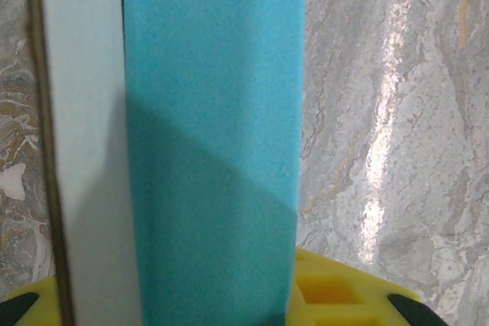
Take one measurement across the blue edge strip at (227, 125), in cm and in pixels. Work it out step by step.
Actual span ≈ 2.7 cm
Edges: (128, 125), (300, 125)
Span in the image = 300 − 128 = 172 px
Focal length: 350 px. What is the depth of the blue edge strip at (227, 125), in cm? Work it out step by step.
Depth = focal length × actual span ÷ span in the image = 350 × 2.7 ÷ 172 = 5.5 cm
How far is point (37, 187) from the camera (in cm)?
19.8
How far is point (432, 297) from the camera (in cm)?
18.6
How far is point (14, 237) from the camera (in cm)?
20.2
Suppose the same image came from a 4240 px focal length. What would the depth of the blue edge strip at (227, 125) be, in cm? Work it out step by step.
Depth = focal length × actual span ÷ span in the image = 4240 × 2.7 ÷ 172 = 66.6 cm
